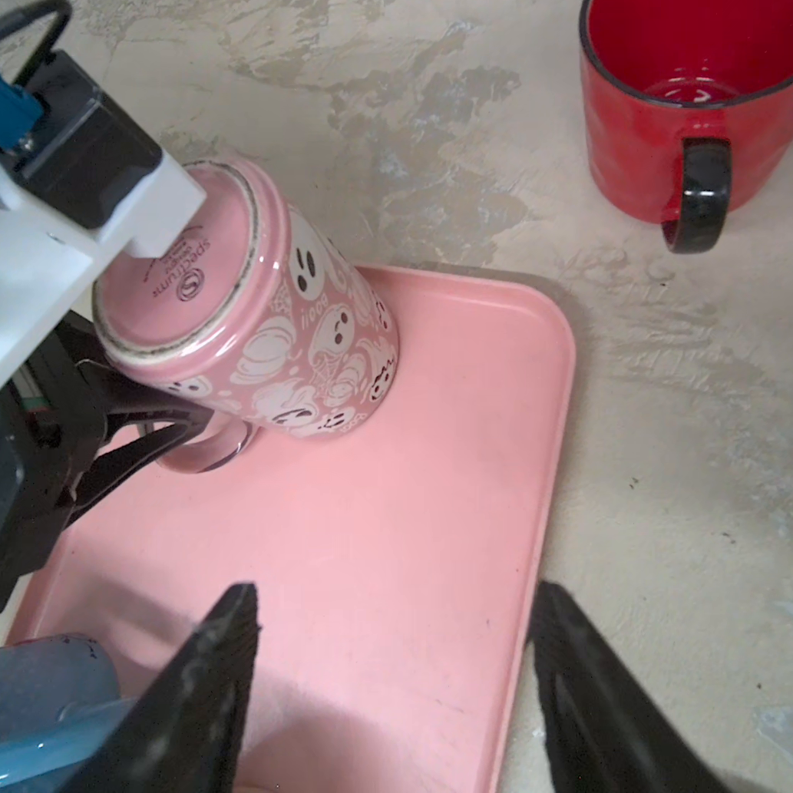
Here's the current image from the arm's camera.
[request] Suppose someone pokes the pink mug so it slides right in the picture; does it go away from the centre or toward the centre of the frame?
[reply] toward the centre
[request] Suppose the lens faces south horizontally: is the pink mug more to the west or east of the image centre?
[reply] east
